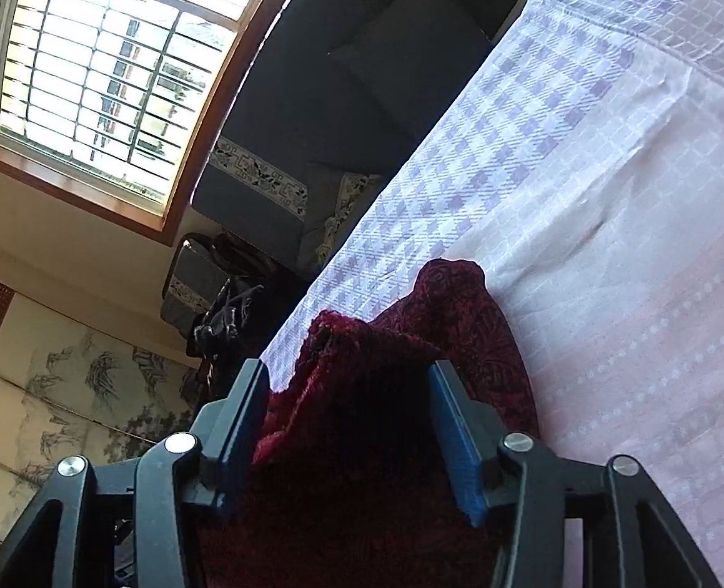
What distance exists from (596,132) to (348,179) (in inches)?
38.91

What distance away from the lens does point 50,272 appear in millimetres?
1664

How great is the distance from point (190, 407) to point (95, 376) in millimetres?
577

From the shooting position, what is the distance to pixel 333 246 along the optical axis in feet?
3.673

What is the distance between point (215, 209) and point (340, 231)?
51.1 cm

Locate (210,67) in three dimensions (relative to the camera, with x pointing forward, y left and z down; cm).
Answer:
(124.1, 59.7, -89.4)

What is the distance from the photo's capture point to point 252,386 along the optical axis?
0.329 feet

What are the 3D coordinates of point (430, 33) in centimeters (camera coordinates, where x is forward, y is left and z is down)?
(73.5, -16.8, -60.3)

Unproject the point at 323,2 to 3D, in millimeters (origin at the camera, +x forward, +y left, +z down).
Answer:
(772, 90, -743)

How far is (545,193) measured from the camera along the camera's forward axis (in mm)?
189

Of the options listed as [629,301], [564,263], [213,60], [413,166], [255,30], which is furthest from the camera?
[213,60]

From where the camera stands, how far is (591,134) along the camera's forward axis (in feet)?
0.546

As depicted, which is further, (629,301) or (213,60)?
(213,60)

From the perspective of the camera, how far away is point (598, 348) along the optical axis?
0.137 metres

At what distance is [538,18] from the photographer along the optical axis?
8.85 inches

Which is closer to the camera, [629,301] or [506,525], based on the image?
[506,525]

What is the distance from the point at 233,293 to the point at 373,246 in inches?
37.56

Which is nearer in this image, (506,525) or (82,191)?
(506,525)

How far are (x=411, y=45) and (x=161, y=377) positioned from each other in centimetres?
200.4

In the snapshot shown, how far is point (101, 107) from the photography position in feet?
4.200

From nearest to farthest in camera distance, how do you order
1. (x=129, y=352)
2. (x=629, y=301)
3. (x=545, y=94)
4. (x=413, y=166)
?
(x=629, y=301), (x=545, y=94), (x=413, y=166), (x=129, y=352)

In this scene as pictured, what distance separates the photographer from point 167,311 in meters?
1.691

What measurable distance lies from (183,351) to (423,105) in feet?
6.121
